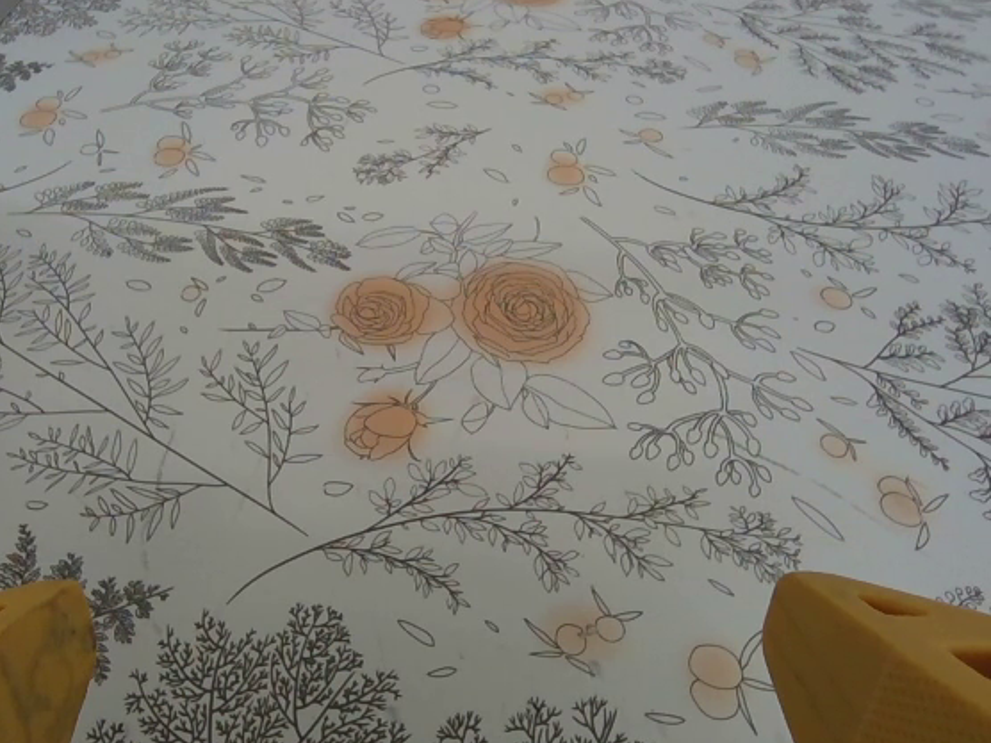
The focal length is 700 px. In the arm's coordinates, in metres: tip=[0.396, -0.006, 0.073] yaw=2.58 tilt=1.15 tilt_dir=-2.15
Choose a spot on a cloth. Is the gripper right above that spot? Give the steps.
Cloth: pixel (439, 139)
Where the gripper would land: (417, 724)
Gap right in the picture ≈ 0.008 m
Gap up in the picture ≈ 0.192 m
Picture right, in the arm's axes = (cos(yaw), sin(yaw)) = (cos(2.58), sin(2.58)) = (-0.846, 0.533)
Picture up, in the arm's axes = (-sin(yaw), cos(yaw)) = (-0.533, -0.846)
Move = gap right × picture right + gap up × picture up = 0.008 × (-0.846, 0.533) + 0.192 × (-0.533, -0.846) = (-0.109, -0.158) m
New position = tip + move = (0.396, -0.006) + (-0.109, -0.158) = (0.287, -0.164) m
Length of the move = √((-0.109)² + (-0.158)²) = 0.192 m
Lined up (within 0.02 m)? 0.192 ≥ 0.02, so no
